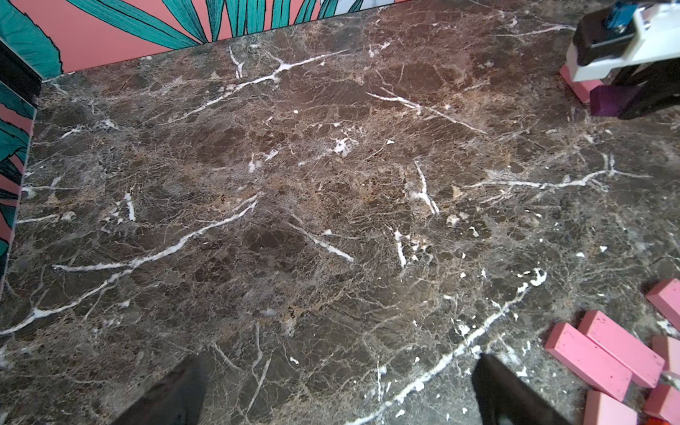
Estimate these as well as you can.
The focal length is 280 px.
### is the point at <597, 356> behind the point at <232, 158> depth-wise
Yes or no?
No.

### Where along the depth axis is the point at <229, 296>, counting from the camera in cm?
29.3

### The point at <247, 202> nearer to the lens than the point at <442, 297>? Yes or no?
No.

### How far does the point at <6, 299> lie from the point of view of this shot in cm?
29.3

